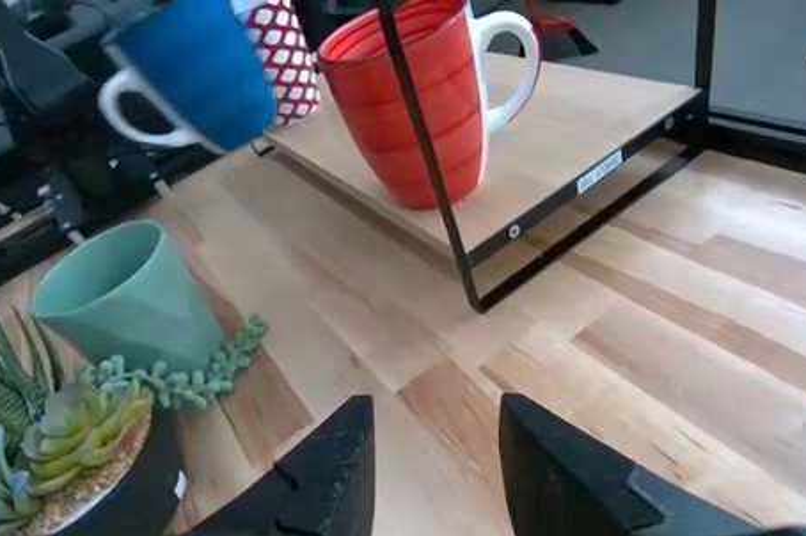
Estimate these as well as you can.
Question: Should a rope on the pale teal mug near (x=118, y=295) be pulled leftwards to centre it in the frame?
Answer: no

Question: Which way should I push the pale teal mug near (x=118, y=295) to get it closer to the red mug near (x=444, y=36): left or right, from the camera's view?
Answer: right

